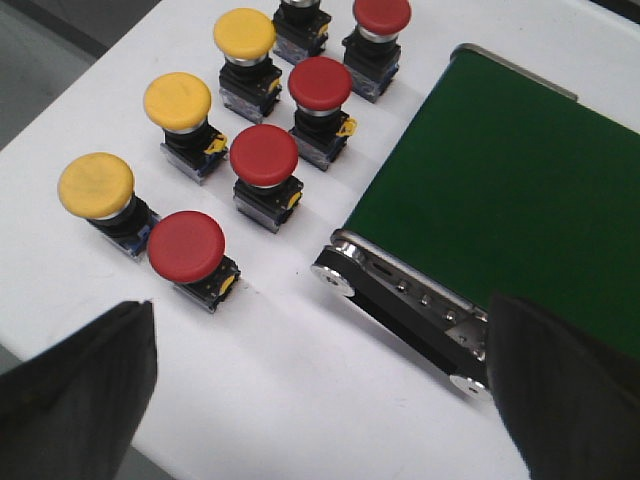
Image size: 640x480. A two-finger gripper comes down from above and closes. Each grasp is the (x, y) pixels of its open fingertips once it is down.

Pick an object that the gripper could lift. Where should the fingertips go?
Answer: [[145, 290], [244, 235]]

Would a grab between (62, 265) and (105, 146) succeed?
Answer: Yes

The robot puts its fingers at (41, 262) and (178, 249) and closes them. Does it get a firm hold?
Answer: No

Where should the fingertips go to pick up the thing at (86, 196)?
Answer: [[66, 238], [158, 177]]

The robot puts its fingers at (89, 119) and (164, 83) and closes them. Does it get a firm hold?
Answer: No

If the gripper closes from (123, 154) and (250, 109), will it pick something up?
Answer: Yes

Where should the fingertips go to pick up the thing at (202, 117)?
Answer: [[139, 142], [233, 115]]

